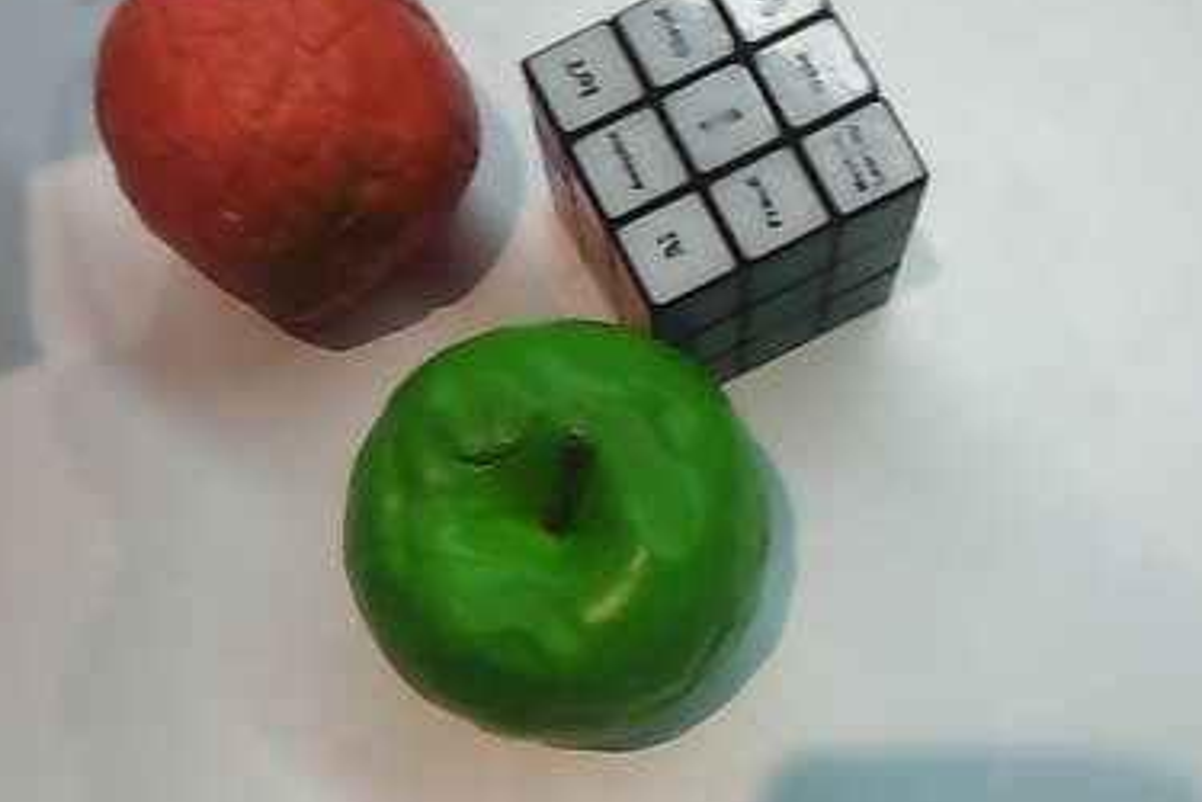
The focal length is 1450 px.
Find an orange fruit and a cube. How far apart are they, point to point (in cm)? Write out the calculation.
Orange fruit: pixel (290, 110), depth ≈ 26.5 cm
Cube: pixel (735, 152), depth ≈ 27.0 cm
Offset across the image ≈ 8.2 cm
Depth offset = 27.0 - 26.5 = 0.5 cm
Total distance = sqrt(offset across the image^2 + depth offset^2) = sqrt(8.2^2 + 0.5^2) = 8.2 cm
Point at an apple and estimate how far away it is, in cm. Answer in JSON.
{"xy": [562, 537], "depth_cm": 25.4}
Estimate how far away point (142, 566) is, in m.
0.323
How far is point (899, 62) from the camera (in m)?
0.332
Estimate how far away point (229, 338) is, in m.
0.330
